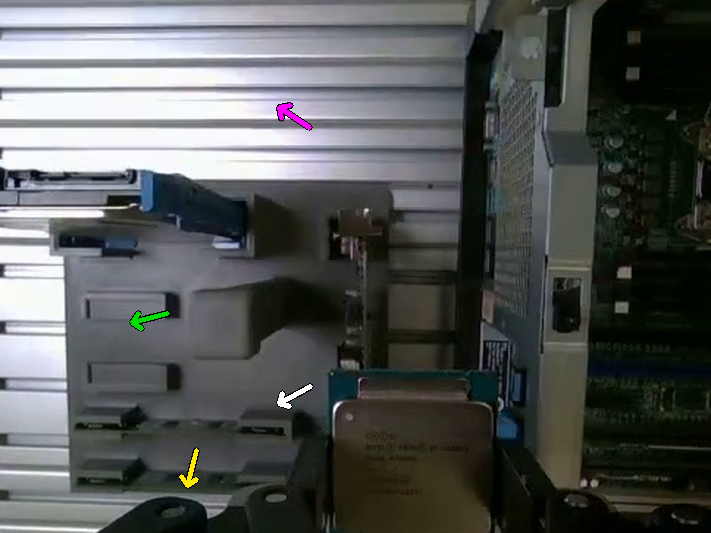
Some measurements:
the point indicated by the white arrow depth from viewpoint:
0.377 metres
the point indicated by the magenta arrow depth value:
0.382 metres
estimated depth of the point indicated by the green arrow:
0.378 metres
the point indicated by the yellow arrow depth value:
0.371 metres
